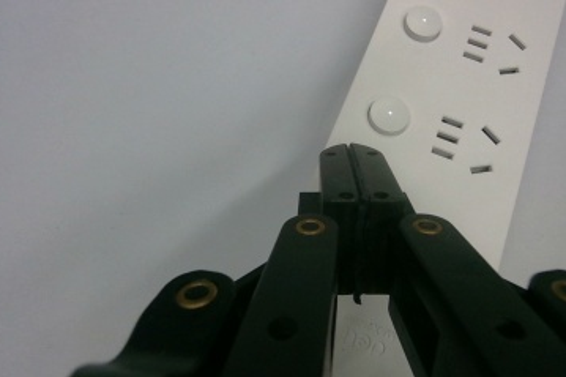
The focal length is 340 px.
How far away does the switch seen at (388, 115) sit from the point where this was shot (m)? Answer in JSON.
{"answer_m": 0.126}

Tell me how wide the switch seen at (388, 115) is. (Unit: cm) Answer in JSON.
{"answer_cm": 1.5}

